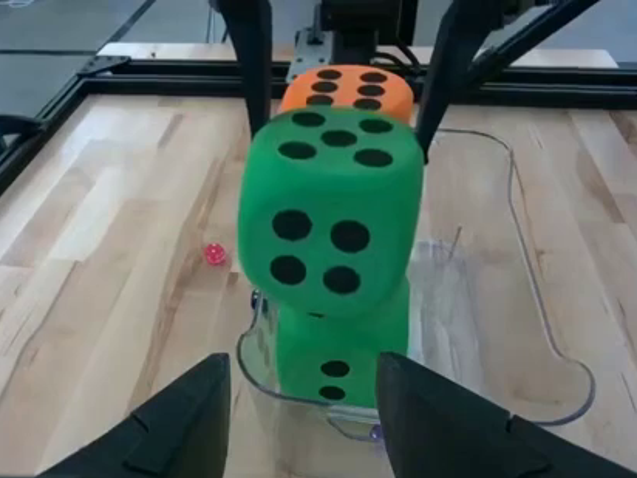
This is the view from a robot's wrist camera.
### If you crop this photo from the top edge downward, is the top green die seen at (x=330, y=200) the last of the two to be cut away, compared with the orange die seen at (x=365, y=87)?
A) no
B) yes
B

### Turn the image a quarter turn counterclockwise. Which of the orange die seen at (x=365, y=87) or the top green die seen at (x=330, y=200) would then be further left?
A) the top green die
B) the orange die
B

